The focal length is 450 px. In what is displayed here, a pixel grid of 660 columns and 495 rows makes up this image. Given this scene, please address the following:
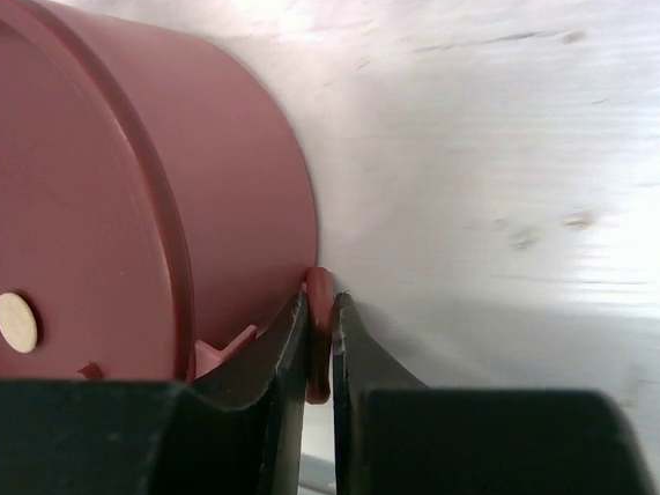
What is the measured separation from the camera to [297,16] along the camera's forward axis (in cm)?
14.8

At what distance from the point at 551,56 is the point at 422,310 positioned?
0.084m

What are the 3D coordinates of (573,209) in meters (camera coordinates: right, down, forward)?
(0.068, -0.010, 0.124)

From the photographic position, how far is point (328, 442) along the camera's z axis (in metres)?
0.186

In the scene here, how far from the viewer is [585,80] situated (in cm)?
11.6

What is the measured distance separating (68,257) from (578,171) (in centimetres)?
14.8

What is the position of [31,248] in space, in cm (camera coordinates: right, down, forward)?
(-9.4, 0.0, 14.4)

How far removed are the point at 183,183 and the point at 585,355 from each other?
123 millimetres

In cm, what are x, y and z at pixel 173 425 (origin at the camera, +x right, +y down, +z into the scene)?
(-1.3, 1.5, 3.8)

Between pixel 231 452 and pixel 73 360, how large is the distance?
12.4 centimetres

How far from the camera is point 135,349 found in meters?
0.129

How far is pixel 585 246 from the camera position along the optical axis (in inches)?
4.92

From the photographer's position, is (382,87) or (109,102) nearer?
(109,102)

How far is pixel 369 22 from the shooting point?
138 millimetres

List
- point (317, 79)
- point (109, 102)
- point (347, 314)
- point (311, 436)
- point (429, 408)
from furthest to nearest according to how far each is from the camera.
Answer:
1. point (311, 436)
2. point (317, 79)
3. point (347, 314)
4. point (109, 102)
5. point (429, 408)

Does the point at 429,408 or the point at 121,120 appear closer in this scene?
the point at 429,408

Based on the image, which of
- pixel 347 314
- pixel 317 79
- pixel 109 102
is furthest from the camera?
pixel 317 79

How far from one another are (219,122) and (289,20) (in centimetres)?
5.1

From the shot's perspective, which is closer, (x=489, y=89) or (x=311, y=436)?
(x=489, y=89)

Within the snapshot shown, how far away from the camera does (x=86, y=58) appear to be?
0.328 ft

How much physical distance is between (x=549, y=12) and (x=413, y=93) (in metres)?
0.041

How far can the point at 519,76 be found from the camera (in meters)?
0.123

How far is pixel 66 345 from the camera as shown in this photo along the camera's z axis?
0.149 m
